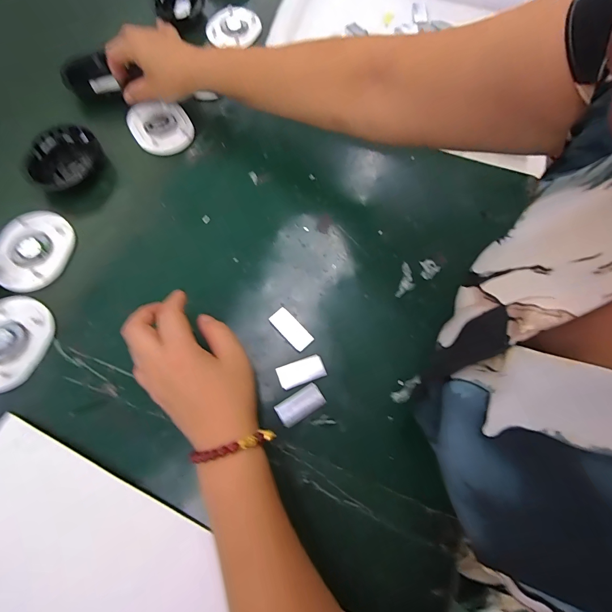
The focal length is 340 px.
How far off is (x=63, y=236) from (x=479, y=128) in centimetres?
41.3

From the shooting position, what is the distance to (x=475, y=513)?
0.18m

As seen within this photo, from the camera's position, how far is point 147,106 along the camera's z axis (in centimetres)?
43.7

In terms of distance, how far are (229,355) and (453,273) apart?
254mm

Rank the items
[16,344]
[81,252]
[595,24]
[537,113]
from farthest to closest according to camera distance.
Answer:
[81,252] → [16,344] → [537,113] → [595,24]

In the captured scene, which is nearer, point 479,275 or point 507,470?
point 507,470

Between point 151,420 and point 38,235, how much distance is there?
23.7cm

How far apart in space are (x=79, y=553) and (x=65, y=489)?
7.2 cm

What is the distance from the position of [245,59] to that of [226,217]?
16.0cm

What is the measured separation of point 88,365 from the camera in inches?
12.48

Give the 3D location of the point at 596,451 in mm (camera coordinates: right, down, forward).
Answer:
(111, 56, 130)

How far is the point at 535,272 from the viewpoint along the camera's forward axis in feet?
0.64

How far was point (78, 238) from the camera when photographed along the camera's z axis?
0.37 m

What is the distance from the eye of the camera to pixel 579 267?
17.6 cm

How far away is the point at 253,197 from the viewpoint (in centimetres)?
39.9

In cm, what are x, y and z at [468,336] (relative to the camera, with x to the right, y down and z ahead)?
(11.1, 2.1, 23.2)

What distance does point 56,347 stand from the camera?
319 mm

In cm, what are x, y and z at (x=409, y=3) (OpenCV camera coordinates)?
(15.7, -45.8, 51.6)

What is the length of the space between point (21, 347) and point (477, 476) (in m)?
0.39

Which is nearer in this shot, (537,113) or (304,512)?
(537,113)

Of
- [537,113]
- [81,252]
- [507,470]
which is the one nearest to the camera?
[507,470]

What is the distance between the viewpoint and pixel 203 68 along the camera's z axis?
35.9 centimetres

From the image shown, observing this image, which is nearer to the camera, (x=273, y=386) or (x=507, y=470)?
(x=507, y=470)
